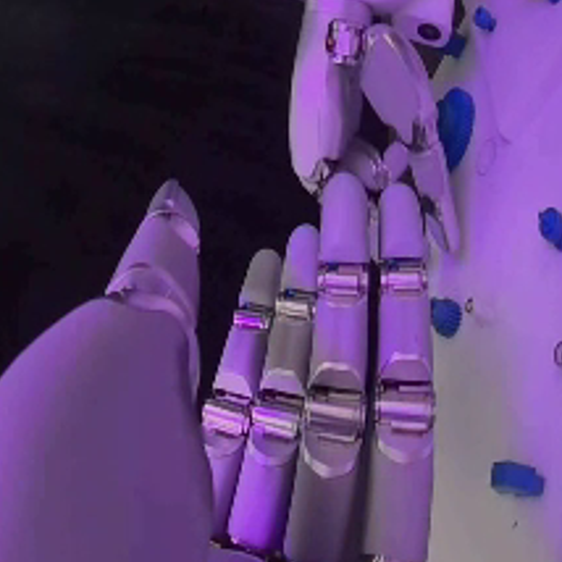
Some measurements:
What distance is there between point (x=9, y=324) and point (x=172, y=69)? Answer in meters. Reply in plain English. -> The estimated distance from point (x=172, y=69) to point (x=9, y=324) is 0.568 m.
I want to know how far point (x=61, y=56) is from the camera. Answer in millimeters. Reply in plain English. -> Point (x=61, y=56) has a depth from the camera of 708 mm.
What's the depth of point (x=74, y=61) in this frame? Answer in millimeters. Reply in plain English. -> In camera coordinates, point (x=74, y=61) has a depth of 708 mm.
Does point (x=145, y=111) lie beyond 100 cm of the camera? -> no
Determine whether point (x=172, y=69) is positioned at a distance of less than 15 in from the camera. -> no
